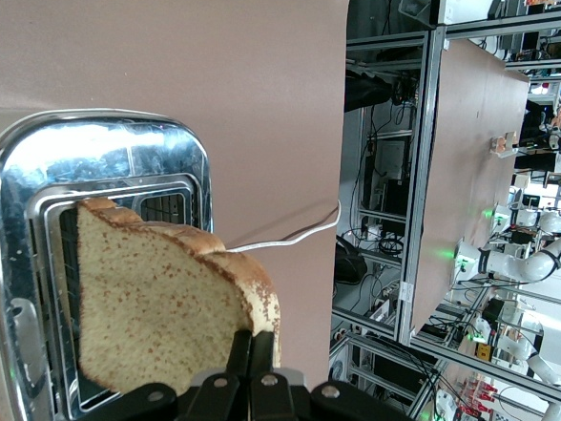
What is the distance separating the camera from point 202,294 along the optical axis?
16.2cm

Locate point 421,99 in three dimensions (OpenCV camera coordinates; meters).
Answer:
(0.475, -0.373, 1.250)

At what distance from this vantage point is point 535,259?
163.9cm

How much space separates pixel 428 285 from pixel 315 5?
127.1 centimetres

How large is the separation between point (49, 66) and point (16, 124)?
7.72 inches

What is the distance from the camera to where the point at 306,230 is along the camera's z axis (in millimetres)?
740

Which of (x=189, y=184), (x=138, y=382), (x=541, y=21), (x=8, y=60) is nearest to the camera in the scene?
(x=138, y=382)

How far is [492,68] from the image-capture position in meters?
1.77

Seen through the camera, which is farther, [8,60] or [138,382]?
[8,60]

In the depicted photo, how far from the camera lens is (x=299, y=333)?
78.6cm

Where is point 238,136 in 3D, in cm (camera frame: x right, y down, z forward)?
(-6.4, -11.0, 55.5)

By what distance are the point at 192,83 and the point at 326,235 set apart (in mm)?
447

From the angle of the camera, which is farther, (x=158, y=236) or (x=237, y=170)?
(x=237, y=170)

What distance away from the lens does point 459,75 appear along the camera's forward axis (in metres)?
1.37

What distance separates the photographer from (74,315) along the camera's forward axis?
22.7 cm

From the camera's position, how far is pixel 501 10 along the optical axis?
1.69m

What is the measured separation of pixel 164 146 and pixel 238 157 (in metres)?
0.31

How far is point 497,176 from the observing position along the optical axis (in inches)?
94.43

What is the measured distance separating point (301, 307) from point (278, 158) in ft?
1.08

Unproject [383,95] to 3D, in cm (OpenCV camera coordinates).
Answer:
(41.9, -46.8, 151.5)

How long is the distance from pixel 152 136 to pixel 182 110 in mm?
243

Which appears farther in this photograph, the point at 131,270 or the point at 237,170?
the point at 237,170

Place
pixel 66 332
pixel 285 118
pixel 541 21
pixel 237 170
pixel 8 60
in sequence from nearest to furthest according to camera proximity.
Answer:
pixel 66 332, pixel 8 60, pixel 237 170, pixel 285 118, pixel 541 21
